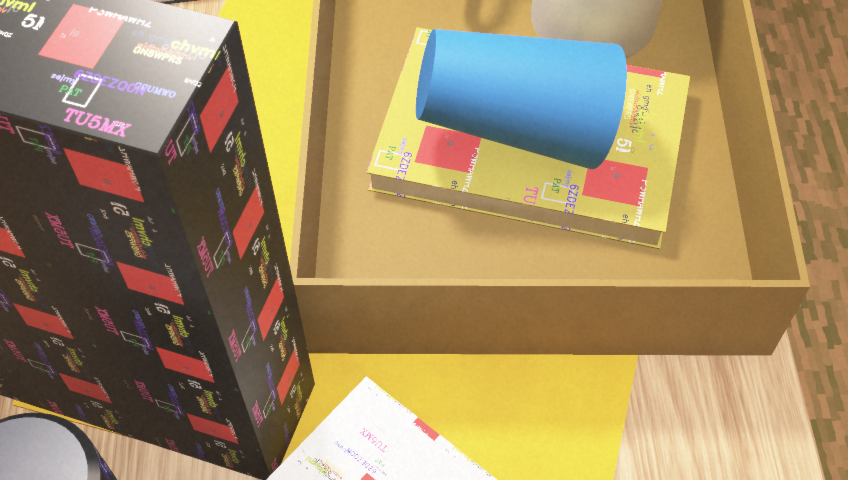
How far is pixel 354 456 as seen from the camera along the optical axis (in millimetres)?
539

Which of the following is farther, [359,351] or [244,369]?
[359,351]

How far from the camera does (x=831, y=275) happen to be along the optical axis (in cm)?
137.7

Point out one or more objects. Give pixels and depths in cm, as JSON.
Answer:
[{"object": "cup", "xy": [525, 92], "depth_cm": 59.2}]

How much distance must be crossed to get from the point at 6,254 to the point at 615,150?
1.194 ft

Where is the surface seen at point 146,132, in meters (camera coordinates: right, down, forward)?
(-0.086, -0.033, 0.338)

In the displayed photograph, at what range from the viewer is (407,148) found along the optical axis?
2.165 feet

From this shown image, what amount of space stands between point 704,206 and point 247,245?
32.9 centimetres

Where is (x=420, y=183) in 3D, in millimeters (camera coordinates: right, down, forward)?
(-2, -33, 646)

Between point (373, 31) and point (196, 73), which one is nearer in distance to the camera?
point (196, 73)

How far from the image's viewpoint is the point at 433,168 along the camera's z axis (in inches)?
25.66

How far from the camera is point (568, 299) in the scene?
0.556 m

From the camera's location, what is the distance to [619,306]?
0.562m

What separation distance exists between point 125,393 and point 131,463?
0.068 metres

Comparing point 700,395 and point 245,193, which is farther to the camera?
point 700,395

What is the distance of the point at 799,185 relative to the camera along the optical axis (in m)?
1.453

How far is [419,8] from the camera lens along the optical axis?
0.749 metres

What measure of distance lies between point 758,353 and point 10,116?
1.383ft
